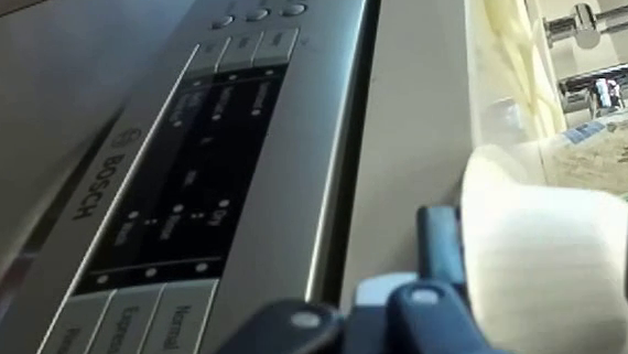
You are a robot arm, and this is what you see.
<question>Please determine whether the surface at column 60, row 124 is closer to the camera than the upturned white bowl near column 556, row 290.</question>
<answer>nope</answer>
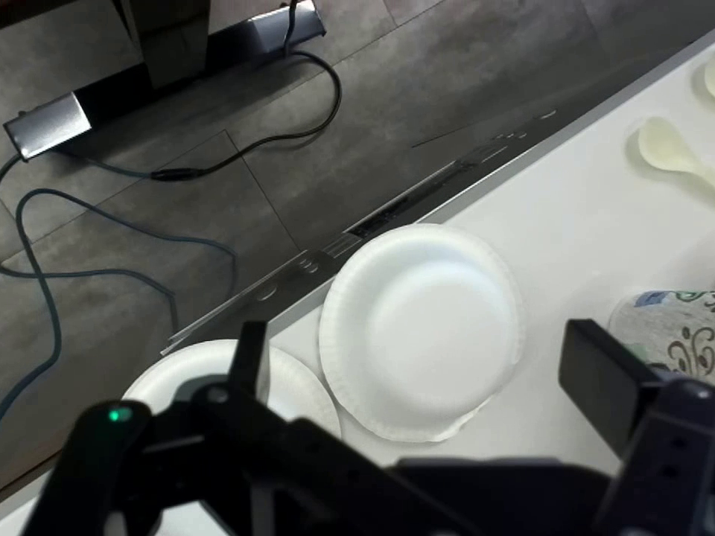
<question>Please determine whether the surface at column 480, row 316 is closer to the camera than the surface at column 14, row 225.</question>
<answer>yep</answer>
